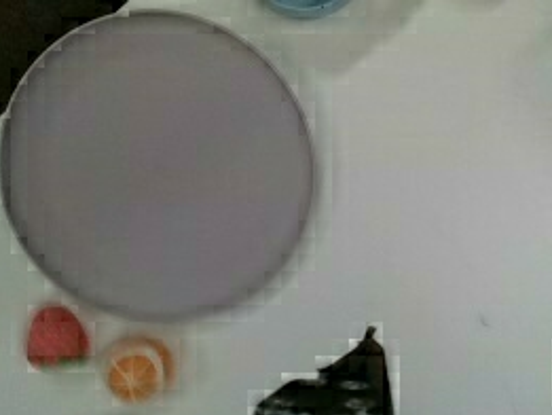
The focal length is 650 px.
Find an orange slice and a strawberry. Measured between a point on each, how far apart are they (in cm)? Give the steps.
Orange slice: at (138, 369), depth ~ 52.0 cm
Strawberry: at (58, 335), depth ~ 53.0 cm
Difference in the image plane ~ 7.3 cm
Depth difference = 53.0 - 52.0 = 1.0 cm
Straight-line distance = sqrt(difference in the image plane**2 + depth difference**2) = sqrt(7.3**2 + 1.0**2) = 7.4 cm
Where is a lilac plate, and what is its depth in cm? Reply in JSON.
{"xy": [157, 159], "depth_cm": 50.2}
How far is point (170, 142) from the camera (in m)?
0.501
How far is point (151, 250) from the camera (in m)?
0.507
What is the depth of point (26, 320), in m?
0.543
